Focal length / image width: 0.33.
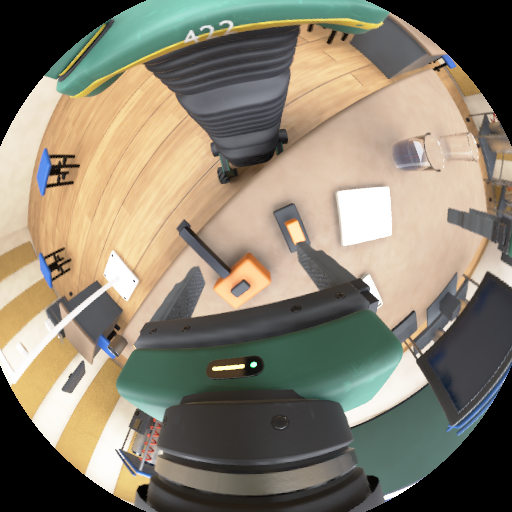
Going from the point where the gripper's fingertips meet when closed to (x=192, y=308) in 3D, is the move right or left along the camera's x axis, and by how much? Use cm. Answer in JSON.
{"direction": "left", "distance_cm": 4.9}

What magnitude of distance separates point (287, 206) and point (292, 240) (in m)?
0.071

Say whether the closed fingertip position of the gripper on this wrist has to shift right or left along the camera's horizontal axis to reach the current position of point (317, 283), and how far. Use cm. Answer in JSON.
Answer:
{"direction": "right", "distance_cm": 5.8}

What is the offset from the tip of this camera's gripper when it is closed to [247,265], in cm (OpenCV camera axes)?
(-1.0, 1.1, 16.7)

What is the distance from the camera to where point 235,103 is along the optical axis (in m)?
0.281

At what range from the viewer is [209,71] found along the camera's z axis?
0.607 feet

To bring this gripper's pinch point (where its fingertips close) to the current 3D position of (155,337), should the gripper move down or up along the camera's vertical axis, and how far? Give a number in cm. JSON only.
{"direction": "down", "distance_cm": 3.0}

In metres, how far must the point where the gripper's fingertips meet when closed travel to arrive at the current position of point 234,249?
0.215

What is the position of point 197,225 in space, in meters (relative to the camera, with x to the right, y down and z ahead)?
(-0.433, -0.226, 1.177)

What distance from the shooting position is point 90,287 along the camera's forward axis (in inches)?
51.29

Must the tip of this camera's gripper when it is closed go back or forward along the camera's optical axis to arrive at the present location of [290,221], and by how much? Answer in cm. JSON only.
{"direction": "forward", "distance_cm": 13.6}

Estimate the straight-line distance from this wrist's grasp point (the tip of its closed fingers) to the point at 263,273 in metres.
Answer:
0.182

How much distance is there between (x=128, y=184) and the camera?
3.474ft

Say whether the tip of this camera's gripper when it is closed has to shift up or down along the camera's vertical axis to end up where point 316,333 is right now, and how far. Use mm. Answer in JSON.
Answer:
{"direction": "down", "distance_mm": 17}

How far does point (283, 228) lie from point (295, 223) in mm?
44

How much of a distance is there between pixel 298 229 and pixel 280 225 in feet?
0.157

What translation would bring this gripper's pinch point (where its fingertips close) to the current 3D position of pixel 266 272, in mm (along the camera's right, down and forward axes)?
(32, 29, 196)

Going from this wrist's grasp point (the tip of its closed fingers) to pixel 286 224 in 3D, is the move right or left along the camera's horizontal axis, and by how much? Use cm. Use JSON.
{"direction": "right", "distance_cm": 6.7}

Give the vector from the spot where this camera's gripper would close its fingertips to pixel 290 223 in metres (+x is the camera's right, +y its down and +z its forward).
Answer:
(0.073, -0.070, 0.124)

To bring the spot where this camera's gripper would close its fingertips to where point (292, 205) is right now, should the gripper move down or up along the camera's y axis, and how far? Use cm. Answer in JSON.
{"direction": "up", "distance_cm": 11.3}
